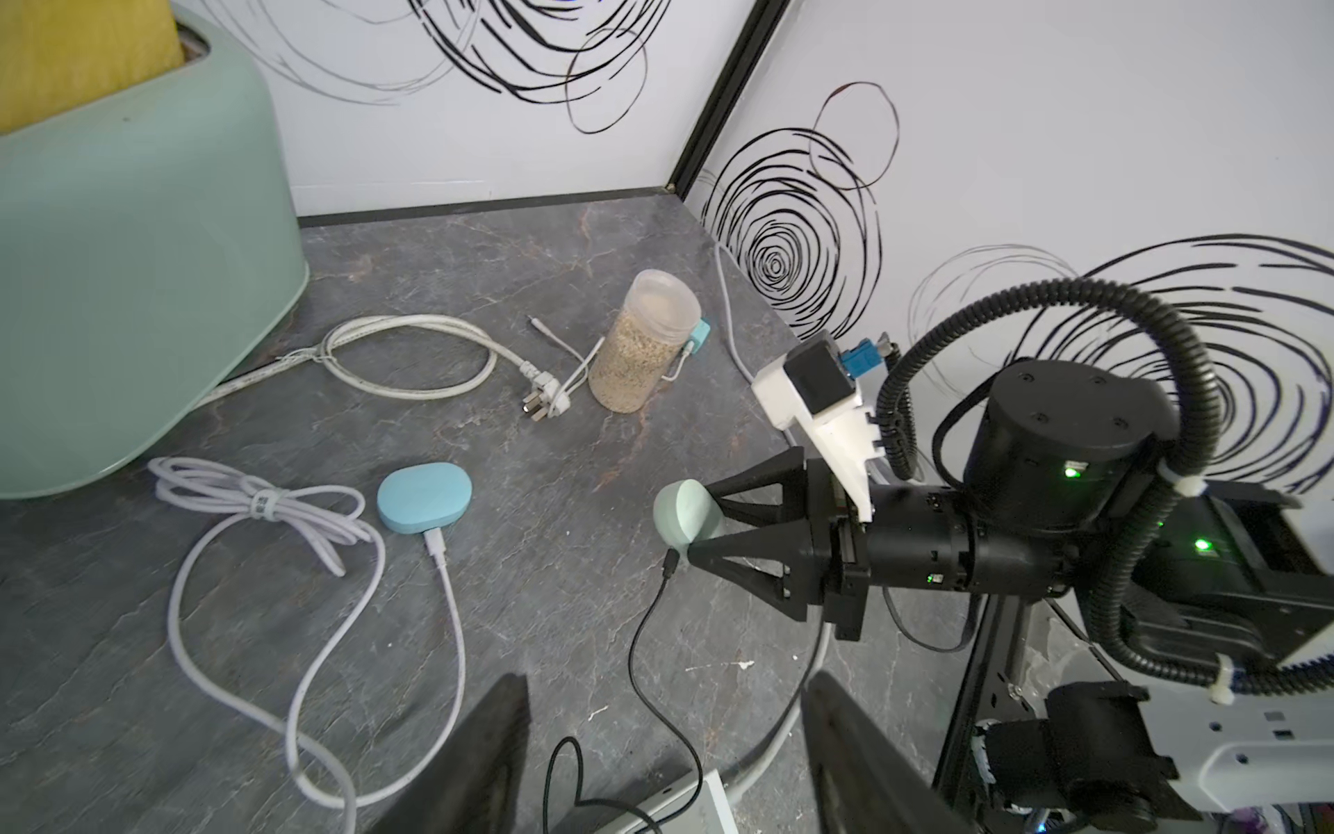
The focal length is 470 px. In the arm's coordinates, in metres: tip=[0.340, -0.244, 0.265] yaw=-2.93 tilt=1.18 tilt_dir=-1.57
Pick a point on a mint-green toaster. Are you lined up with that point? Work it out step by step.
Mint-green toaster: pixel (150, 241)
Going straight down, the gripper lands at: (469, 764)
Error right in the image ~ -0.213 m
Error up in the image ~ 0.188 m
Image right, in the arm's axes = (cos(yaw), sin(yaw)) = (cos(-2.93), sin(-2.93)) = (-0.978, -0.210)
Image up, in the arm's axes = (-sin(yaw), cos(yaw)) = (0.210, -0.978)
Move = error right * image right + error up * image up = -0.213 * (-0.978, -0.210) + 0.188 * (0.210, -0.978) = (0.248, -0.139) m
Goal = tip + move = (0.340, -0.244) + (0.248, -0.139) = (0.588, -0.383) m
Distance to move = sqrt(0.248**2 + (-0.139)**2) = 0.284 m
Lined up (within 0.02 m)? 0.284 >= 0.02, so no
